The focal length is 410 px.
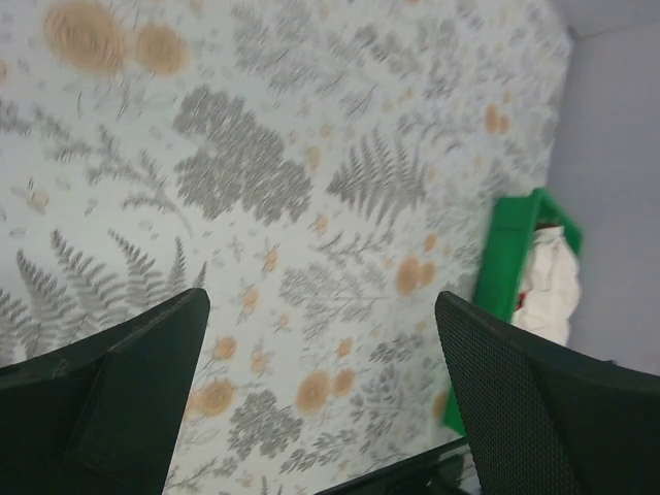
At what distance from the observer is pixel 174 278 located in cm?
27.8

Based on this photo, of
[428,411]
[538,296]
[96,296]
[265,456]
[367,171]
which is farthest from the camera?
[538,296]

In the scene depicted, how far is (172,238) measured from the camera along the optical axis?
273 millimetres

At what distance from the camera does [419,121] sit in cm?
44.2

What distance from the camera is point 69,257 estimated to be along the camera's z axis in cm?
23.3

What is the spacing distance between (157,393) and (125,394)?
0.018 m

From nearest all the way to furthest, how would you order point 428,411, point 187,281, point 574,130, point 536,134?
1. point 187,281
2. point 428,411
3. point 536,134
4. point 574,130

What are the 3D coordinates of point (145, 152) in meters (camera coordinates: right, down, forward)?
(-0.111, -0.063, 0.254)

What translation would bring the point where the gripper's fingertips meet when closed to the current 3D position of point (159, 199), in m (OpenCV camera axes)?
(-0.105, -0.052, 0.114)

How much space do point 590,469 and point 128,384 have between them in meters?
0.093

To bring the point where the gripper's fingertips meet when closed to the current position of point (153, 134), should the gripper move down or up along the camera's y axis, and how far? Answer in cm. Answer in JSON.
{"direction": "up", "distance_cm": 9.2}

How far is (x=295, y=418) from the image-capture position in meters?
0.375

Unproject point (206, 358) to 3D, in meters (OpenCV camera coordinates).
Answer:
(-0.086, 0.080, 0.303)

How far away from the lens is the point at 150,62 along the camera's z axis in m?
0.248

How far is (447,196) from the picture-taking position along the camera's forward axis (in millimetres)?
502

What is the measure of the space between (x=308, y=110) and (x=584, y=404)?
31.2cm

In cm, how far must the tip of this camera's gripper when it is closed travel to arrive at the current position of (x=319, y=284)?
22.3

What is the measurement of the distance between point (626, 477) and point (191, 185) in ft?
0.877

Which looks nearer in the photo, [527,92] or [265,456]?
[265,456]

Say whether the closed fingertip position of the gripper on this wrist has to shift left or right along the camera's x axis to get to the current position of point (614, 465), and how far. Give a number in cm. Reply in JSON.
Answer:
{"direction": "right", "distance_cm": 4.6}

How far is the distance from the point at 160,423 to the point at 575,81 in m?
0.895

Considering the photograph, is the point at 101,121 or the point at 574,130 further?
the point at 574,130

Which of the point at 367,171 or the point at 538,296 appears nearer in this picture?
the point at 367,171

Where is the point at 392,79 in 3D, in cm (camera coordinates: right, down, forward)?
(7.0, -17.1, 40.3)

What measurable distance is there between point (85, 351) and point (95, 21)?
0.716 feet

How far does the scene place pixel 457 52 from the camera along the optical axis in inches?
18.69

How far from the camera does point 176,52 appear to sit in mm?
258
